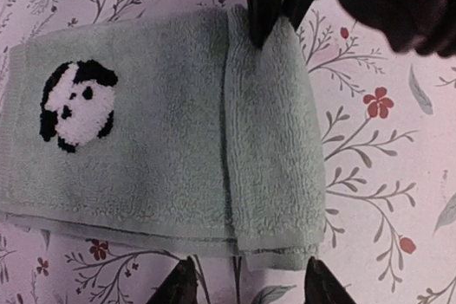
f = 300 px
[request] Would the black-and-white panda motif mostly fit inside a crop of the image's right half?
[reply] no
[request] Would the black-and-white panda motif be in the half of this photo touching the neighbouring image if the neighbour went on the right?
[reply] no
